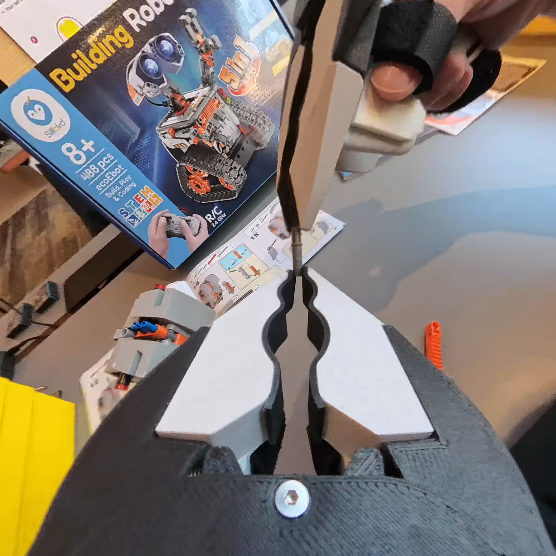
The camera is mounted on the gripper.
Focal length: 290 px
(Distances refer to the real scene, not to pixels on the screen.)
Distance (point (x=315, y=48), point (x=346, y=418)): 0.152 meters
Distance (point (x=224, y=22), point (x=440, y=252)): 0.352 meters
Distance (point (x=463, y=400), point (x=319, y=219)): 0.302 meters
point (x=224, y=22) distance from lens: 0.357 meters
